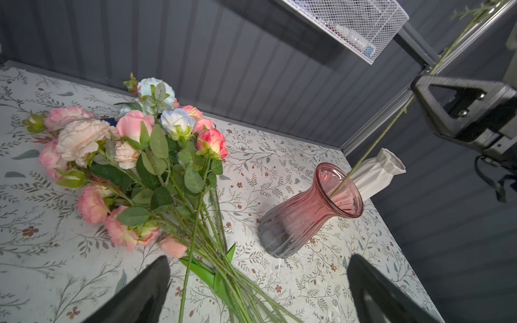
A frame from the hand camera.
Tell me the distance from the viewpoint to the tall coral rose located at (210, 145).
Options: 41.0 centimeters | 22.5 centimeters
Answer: 41.0 centimeters
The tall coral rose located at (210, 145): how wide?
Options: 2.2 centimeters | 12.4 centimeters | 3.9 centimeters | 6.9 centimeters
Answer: 6.9 centimeters
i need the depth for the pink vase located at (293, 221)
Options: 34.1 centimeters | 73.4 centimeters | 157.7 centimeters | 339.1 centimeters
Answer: 34.1 centimeters
